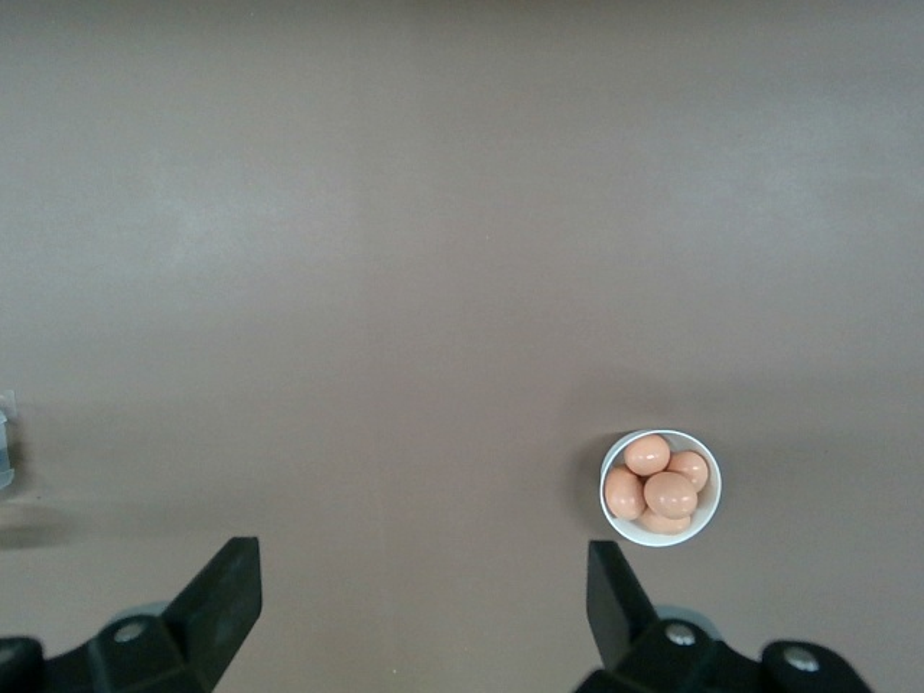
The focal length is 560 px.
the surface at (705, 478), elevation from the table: 40 mm
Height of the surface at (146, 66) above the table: 0 mm
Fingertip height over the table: 409 mm
